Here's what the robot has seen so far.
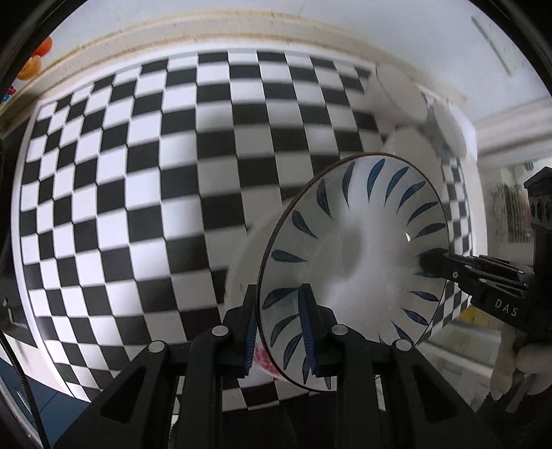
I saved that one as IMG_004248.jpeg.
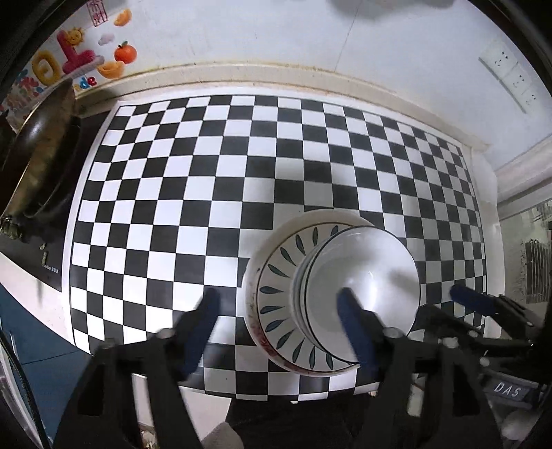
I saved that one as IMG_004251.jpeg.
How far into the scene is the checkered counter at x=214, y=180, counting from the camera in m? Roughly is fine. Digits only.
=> 0.29
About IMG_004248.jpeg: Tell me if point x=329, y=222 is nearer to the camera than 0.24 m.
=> Yes.
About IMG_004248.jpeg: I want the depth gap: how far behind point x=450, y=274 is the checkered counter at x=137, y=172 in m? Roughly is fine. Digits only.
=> 0.06
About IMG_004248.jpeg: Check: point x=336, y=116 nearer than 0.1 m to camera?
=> No.
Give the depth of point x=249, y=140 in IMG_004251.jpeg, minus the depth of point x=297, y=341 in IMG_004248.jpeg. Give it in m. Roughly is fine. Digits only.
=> 0.18
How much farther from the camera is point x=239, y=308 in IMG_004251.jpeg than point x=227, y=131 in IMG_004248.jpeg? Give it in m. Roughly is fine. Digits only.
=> 0.04
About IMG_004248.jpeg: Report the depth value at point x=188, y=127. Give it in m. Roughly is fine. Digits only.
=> 0.20
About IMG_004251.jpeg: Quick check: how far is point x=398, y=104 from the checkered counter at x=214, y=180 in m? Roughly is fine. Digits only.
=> 0.43
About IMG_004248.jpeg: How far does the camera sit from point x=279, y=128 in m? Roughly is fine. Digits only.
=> 0.23
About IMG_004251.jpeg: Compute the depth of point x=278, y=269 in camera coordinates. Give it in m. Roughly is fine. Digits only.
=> 0.23
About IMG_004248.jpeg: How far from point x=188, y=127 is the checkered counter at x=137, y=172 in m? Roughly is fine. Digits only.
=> 0.08
